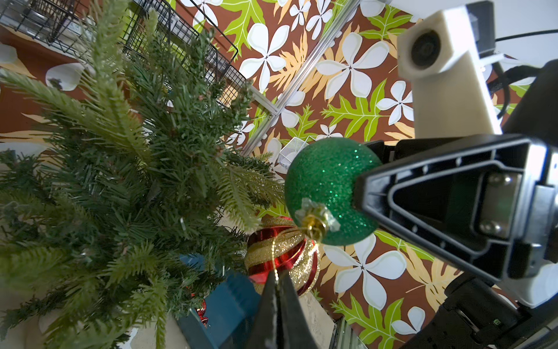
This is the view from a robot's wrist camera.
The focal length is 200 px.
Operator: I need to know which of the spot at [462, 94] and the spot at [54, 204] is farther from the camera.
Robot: the spot at [54, 204]
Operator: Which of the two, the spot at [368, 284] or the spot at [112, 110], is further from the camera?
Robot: the spot at [368, 284]
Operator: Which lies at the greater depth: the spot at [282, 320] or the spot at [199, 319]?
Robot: the spot at [199, 319]
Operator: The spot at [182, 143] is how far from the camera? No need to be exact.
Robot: 14 cm
